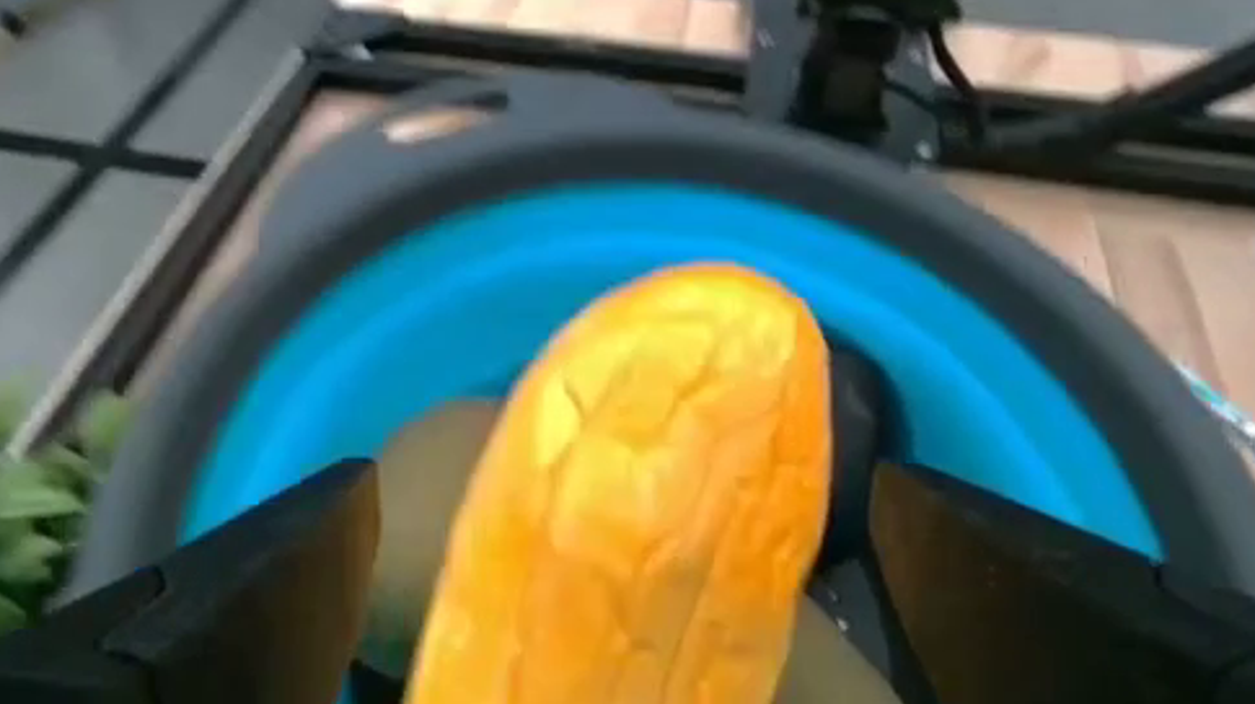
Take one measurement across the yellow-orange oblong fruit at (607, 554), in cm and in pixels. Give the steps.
Actual size ≈ 5.5 cm
Edges: (459, 509), (796, 611)
Apparent size = sqrt((796 - 459)^2 + (611 - 509)^2) = 352 px
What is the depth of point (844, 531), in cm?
18.5
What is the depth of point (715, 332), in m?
0.126
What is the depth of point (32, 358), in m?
1.567
